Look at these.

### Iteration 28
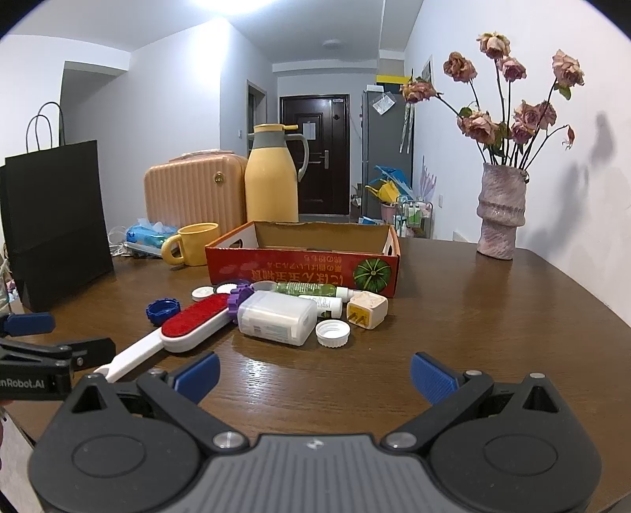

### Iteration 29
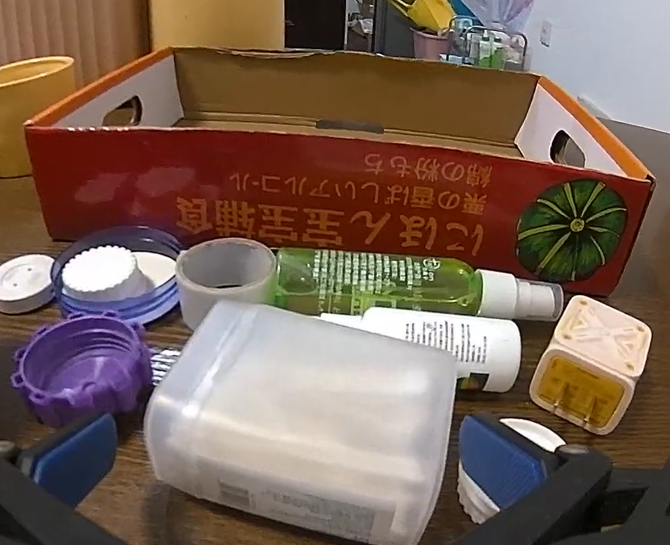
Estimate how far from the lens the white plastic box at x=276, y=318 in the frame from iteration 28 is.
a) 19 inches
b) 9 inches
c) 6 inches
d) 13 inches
d
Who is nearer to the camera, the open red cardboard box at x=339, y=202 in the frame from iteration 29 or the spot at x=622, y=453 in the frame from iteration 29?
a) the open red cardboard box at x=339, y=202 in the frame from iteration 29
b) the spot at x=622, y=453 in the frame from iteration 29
b

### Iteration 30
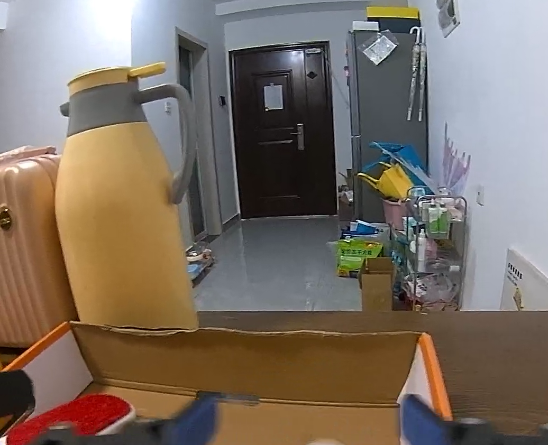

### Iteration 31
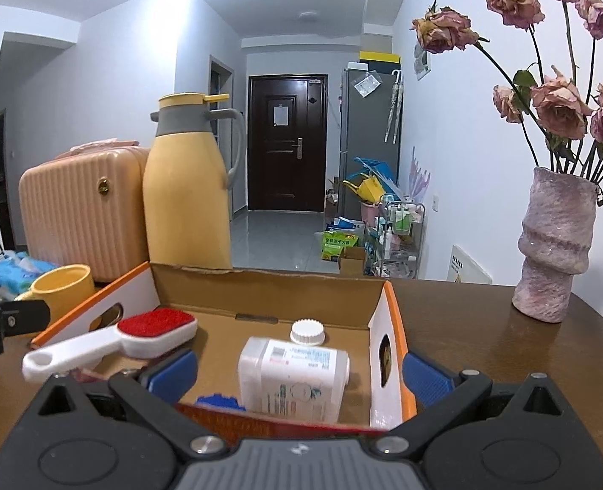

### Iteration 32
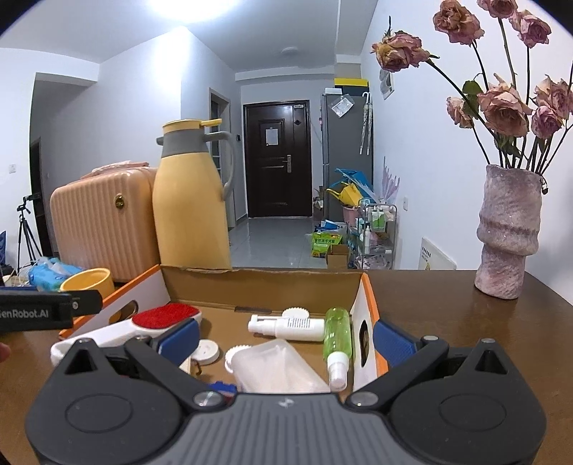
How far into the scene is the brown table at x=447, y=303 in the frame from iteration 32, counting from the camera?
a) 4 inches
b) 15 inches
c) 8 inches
b
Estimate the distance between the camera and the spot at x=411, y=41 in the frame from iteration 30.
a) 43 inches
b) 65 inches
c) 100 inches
c
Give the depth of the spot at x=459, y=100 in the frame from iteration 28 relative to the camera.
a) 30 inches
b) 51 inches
b
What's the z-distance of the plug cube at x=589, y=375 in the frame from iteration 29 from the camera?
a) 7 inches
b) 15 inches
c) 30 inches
a
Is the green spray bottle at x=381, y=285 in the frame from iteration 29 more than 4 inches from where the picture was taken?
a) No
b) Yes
b
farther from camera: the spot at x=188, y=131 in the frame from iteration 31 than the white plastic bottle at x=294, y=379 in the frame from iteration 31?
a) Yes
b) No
a
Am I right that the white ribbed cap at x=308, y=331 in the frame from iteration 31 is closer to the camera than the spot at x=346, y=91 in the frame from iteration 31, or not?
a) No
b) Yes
b
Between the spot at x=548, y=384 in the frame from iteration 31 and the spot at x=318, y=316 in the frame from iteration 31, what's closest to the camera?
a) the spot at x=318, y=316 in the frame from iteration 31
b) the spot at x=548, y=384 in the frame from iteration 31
b
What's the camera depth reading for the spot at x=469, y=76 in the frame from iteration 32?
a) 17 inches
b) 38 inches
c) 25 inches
c
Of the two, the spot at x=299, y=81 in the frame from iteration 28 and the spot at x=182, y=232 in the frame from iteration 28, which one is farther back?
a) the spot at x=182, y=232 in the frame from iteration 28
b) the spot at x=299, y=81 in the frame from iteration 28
b
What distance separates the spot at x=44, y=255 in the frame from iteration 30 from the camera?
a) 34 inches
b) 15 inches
b
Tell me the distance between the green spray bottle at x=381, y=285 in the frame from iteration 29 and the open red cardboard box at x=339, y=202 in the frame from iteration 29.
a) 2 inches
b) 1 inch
a
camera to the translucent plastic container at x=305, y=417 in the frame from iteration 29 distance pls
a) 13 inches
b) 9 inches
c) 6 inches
c
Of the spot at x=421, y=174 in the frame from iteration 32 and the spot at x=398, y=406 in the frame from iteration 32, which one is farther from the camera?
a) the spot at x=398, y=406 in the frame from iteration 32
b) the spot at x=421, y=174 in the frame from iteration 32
b
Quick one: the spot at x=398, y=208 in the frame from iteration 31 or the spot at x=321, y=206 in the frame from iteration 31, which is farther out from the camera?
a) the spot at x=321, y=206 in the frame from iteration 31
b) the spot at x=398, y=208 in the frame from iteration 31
a
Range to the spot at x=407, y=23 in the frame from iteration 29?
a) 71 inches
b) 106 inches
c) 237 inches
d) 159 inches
b
